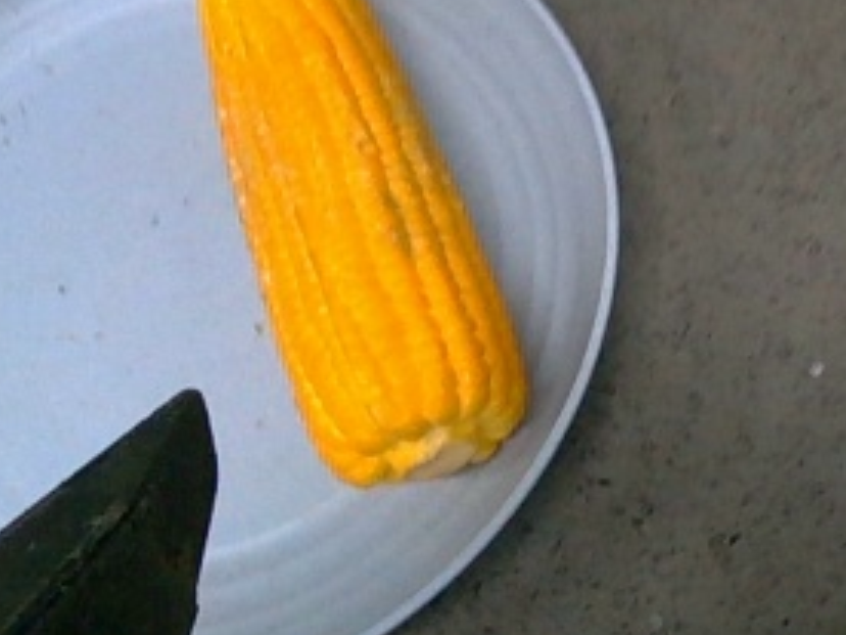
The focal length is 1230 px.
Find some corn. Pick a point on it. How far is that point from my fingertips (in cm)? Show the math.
Where the fingertips would meet: pixel (686, 424), depth ≈ 10.0 cm
Corn: pixel (387, 311), depth ≈ 26.0 cm
Forward = object depth − fingertip depth = 26.0 − 10.0 = 16.0 cm
Right of the fingertips ≈ -5.1 cm
Down from the fingertips ≈ 1.2 cm
Total distance = √(forward² + right² + down²) = √(16.0² + (-5.1)² + 1.2²) = 16.8 cm
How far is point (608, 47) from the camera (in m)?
0.353
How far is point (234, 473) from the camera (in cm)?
29.1
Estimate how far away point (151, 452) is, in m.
0.089
